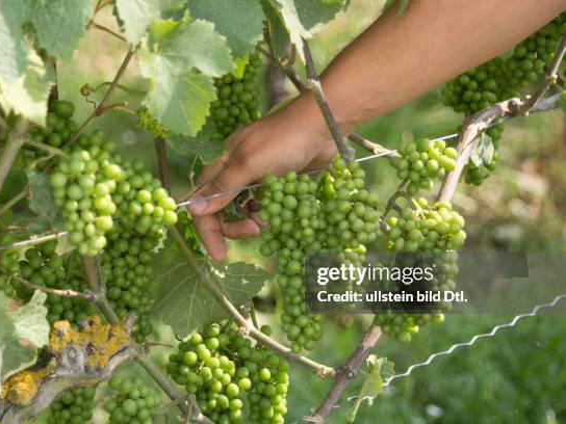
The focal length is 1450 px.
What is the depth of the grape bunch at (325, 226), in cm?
118.0
